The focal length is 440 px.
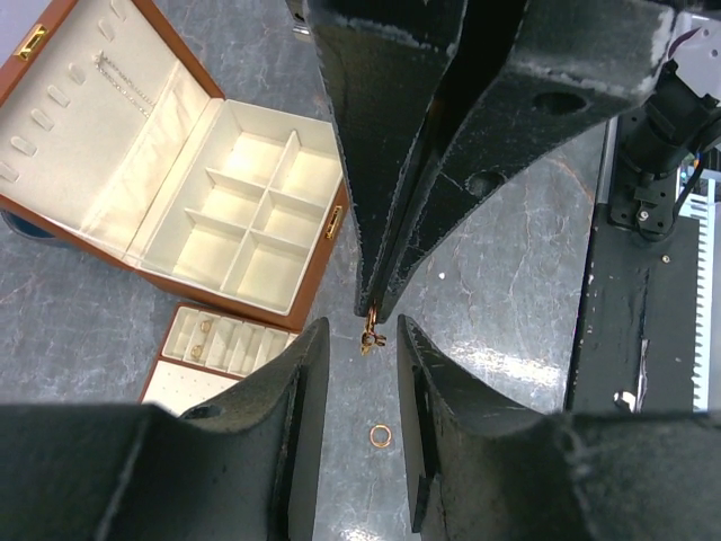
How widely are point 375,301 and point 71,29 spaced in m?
0.392

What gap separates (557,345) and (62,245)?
22.46 inches

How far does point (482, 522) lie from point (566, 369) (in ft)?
1.469

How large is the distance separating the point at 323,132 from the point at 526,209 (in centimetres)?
25.3

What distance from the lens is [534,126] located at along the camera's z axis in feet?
0.251

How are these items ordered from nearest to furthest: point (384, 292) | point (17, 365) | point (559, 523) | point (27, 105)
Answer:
point (559, 523) < point (384, 292) < point (27, 105) < point (17, 365)

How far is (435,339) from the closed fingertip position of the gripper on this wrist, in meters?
0.332

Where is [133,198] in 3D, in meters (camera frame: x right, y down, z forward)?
(-0.238, -0.075, 0.447)

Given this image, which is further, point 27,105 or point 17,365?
point 17,365

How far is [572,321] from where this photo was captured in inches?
18.51

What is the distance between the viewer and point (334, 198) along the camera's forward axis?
0.464m

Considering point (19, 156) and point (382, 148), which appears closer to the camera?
point (382, 148)

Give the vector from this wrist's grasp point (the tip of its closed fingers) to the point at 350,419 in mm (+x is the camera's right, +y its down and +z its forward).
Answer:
(-15, 130, 294)

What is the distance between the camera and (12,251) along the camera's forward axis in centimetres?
52.2

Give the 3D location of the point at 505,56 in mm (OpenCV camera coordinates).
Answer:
(20, -31, 63)

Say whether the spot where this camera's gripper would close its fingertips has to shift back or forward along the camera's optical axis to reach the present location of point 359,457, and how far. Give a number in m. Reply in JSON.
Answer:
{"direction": "forward", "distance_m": 0.282}

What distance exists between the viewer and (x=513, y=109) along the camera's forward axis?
0.237 ft

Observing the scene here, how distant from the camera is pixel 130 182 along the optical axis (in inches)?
17.29

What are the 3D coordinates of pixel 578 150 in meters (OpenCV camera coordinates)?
(0.261, -0.150, 0.544)

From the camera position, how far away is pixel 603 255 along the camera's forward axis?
1.615 feet

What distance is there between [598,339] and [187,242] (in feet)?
1.528

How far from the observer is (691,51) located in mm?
392

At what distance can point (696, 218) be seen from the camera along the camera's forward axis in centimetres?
50.3

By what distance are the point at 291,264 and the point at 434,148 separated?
41.6cm

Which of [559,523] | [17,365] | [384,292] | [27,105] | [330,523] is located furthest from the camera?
[17,365]

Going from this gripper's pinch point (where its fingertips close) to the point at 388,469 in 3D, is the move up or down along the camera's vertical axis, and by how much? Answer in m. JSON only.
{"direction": "down", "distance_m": 0.172}

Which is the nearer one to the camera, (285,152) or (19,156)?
(19,156)
